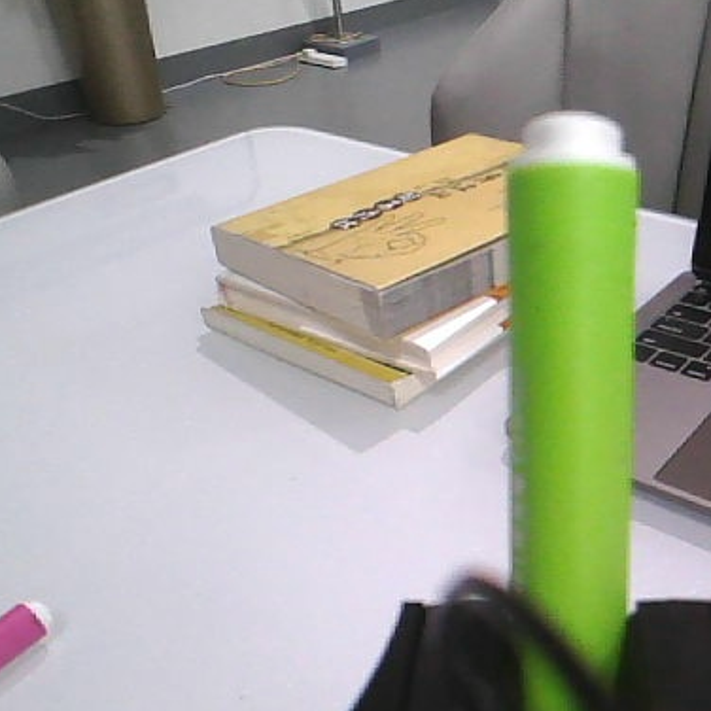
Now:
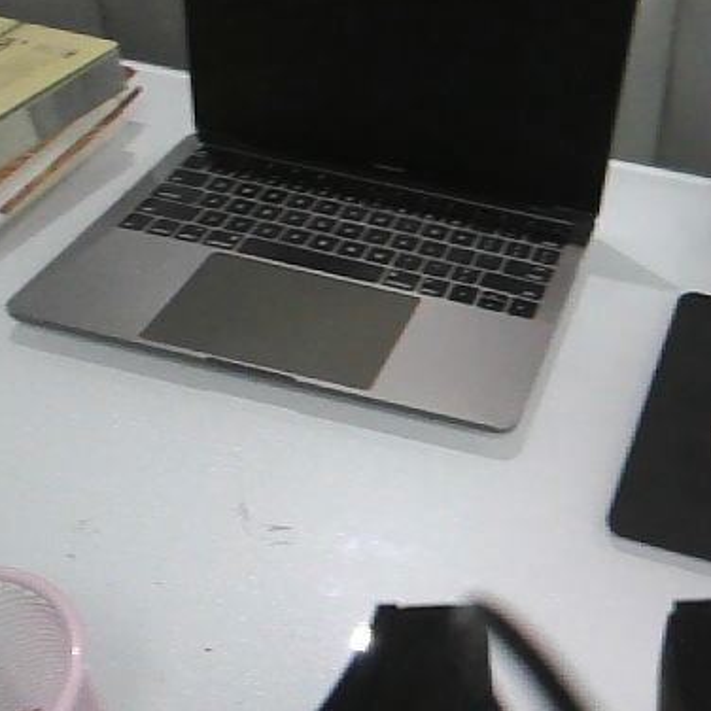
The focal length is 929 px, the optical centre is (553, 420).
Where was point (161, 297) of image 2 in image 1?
[673, 437]
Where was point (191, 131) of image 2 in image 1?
[688, 268]
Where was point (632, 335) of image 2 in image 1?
out of view
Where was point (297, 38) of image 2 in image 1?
out of view
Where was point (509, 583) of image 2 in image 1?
out of view
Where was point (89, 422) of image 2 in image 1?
hidden
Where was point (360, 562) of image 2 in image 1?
out of view
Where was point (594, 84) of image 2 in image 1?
out of view
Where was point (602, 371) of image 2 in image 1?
out of view
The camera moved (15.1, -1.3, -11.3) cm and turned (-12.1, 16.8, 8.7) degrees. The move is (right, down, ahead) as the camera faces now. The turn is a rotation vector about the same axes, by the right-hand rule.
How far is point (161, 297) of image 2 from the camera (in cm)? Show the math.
Match in image 1: (673, 437)
Lens distortion: small
Corrected for the turn = (673, 437) rotated by (12.1, -16.8, -8.7) degrees = (384, 240)
Disparity in x = 384 - 161 = 223 px
Pixels from centre = 384 - 553 = -169 px
Depth = (focal length * move right - pixels from centre * move ahead) / disparity = (929 * 15.1 - (-169) * (-11.3)) / 223 = (14027.9 - 1909.7) / 223 = 12118.2 / 223 = 54.3 cm
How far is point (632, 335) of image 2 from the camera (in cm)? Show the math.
Match in image 1: out of view, so can't triangulate
Depth by eye: about 58.0 cm
